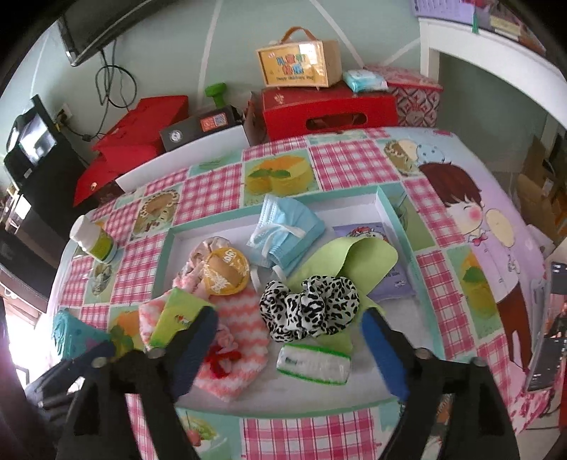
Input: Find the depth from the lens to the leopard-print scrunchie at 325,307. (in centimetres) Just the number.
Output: 16.8
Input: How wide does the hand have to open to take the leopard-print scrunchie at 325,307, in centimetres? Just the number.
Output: 4.6
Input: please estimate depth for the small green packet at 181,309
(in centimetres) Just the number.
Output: 17.2
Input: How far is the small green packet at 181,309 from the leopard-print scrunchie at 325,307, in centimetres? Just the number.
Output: 12.4
